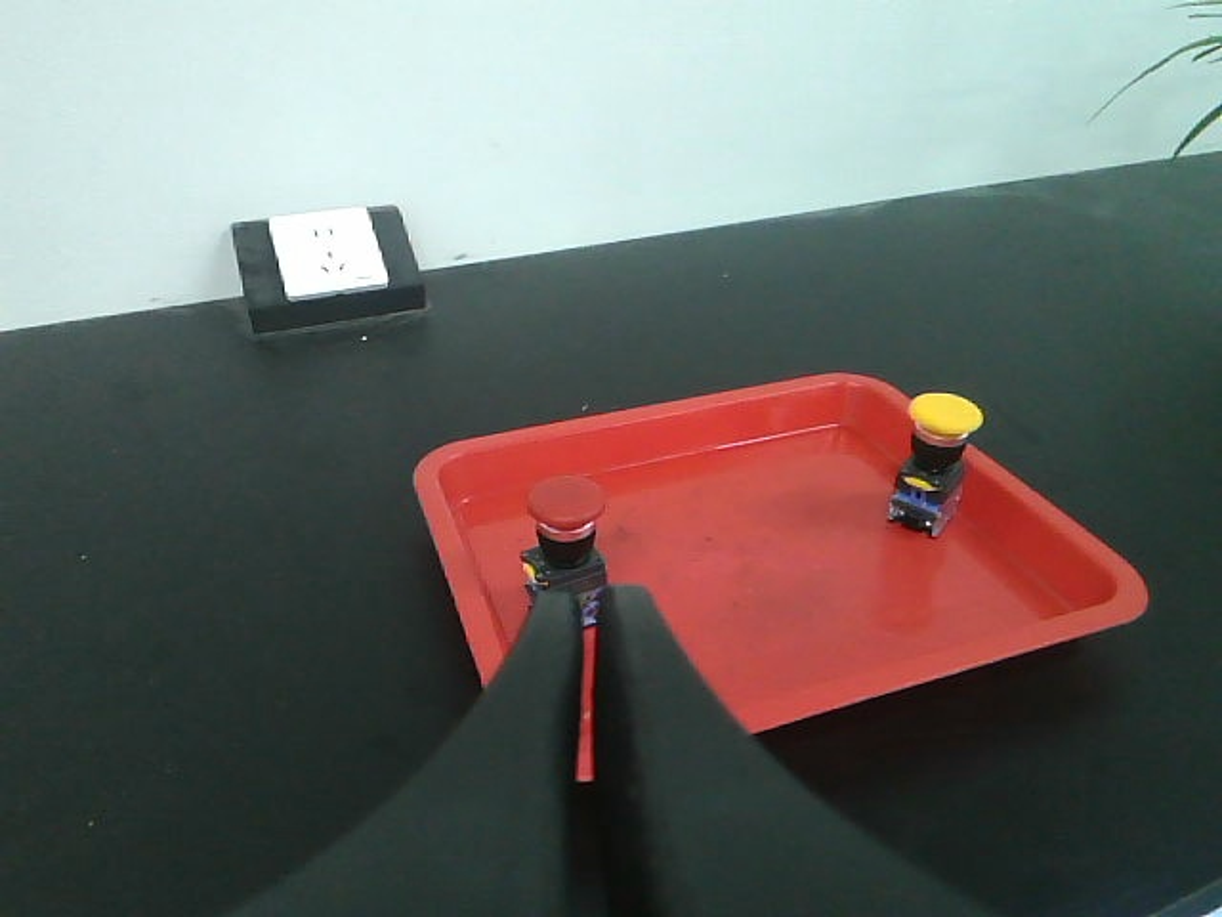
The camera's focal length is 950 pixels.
If the red-capped button located at (x=566, y=501) and the yellow-capped button located at (x=948, y=415) traded places, would the red-capped button located at (x=566, y=501) then be on the left or right of the yellow-capped button located at (x=948, y=415) in the photo?
Answer: Right.
Should a rope on the yellow-capped button located at (x=948, y=415) be pulled leftwards to centre it in the frame?
Answer: Yes.
Would a gripper nudging the red tray located at (x=808, y=606) straight to the image's closest side edge push it left or right?
Answer: Right.
